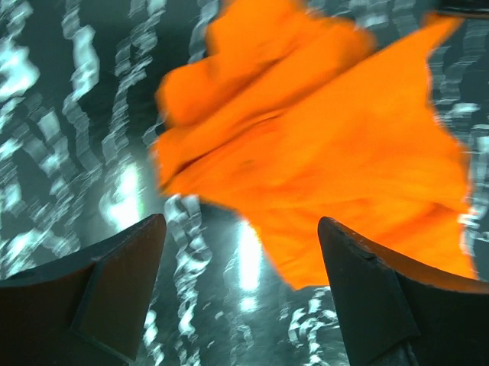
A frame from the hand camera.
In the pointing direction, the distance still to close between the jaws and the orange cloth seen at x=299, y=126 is 8.4 cm.
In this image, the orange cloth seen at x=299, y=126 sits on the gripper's right.
